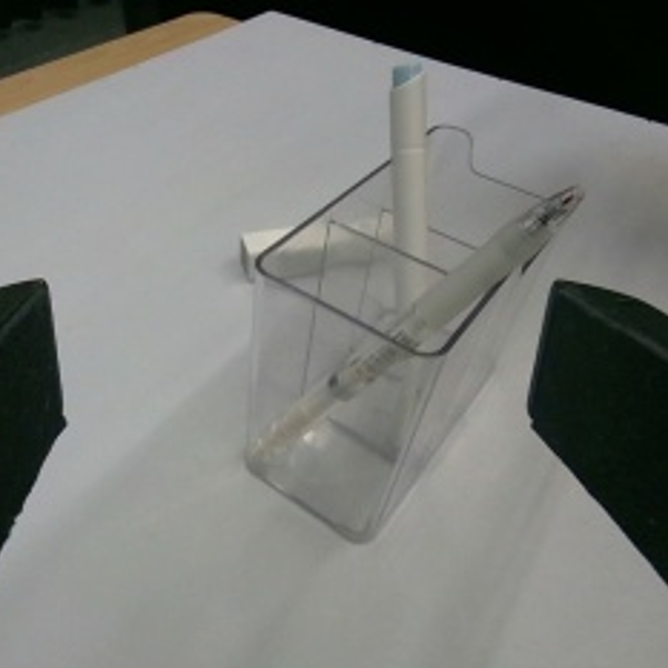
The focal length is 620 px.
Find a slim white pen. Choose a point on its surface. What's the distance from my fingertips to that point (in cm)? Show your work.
Where the fingertips would meet: pixel (279, 317), depth ~ 10.8 cm
Slim white pen: pixel (517, 242), depth ~ 16.9 cm
Ahead = object depth - fingertip depth = 16.9 - 10.8 = 6.1 cm
Right of the fingertips ~ 6.8 cm
Down from the fingertips ~ -2.3 cm
Distance = sqrt(ahead**2 + right**2 + down**2) = sqrt(6.1**2 + 6.8**2 + (-2.3)**2) = 9.4 cm
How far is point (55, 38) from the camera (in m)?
2.32
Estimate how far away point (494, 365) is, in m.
0.29
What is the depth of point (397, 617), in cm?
21.2
